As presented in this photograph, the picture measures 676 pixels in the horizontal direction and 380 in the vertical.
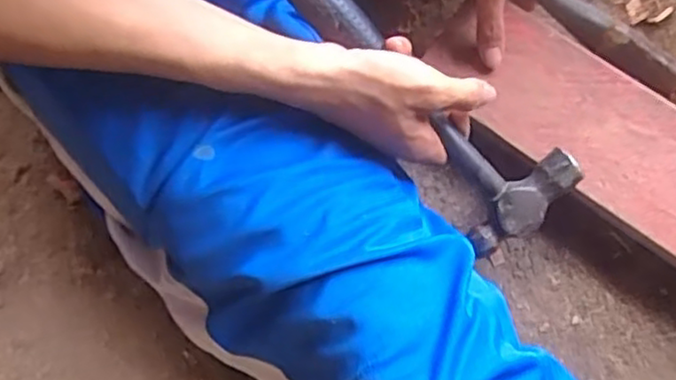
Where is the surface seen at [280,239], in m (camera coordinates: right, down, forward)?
(-0.034, 0.031, 0.442)

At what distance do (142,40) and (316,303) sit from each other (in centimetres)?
18.4

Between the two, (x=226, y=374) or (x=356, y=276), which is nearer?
(x=356, y=276)

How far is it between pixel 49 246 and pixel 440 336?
0.345m

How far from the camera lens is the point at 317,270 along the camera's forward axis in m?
0.427

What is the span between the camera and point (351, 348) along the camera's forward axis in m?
0.419

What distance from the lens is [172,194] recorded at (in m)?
0.459

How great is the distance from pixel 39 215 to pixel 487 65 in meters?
0.382

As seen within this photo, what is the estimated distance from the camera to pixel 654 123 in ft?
1.640

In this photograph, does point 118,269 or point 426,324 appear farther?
point 118,269

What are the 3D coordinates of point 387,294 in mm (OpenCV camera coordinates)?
(32, 63, 420)

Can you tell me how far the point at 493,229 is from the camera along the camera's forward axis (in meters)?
0.499

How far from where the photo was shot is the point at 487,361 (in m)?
0.405

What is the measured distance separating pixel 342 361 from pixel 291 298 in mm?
49

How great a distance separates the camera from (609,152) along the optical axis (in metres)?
0.505

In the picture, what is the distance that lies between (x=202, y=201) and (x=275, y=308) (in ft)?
0.269

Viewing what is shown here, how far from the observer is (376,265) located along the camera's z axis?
427 millimetres

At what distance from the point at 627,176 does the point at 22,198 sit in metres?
0.483

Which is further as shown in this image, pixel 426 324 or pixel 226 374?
pixel 226 374

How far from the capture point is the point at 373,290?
1.382 ft

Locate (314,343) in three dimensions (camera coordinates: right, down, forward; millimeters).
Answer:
(-13, 95, 437)
